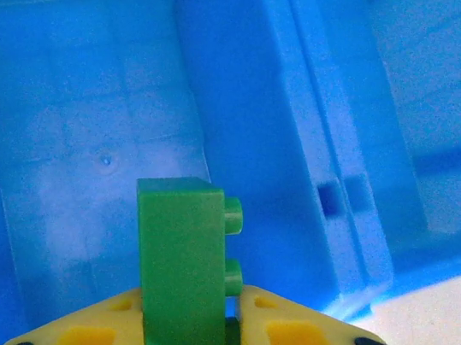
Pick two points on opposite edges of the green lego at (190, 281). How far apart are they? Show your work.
Physical span ≈ 2.5 cm
Endpoints: (140, 281), (242, 281)
Span in the image = 242 − 140 = 102 px
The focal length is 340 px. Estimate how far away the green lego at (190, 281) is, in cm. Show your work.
Depth = focal length × physical span / span in the image = 340 × 2.5 / 102 = 8.3 cm
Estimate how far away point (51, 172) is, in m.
0.200
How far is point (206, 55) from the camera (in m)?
0.184
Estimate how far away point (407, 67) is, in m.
0.234
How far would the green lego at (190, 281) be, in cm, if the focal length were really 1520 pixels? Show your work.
Depth = focal length × physical span / span in the image = 1520 × 2.5 / 102 = 37.3 cm
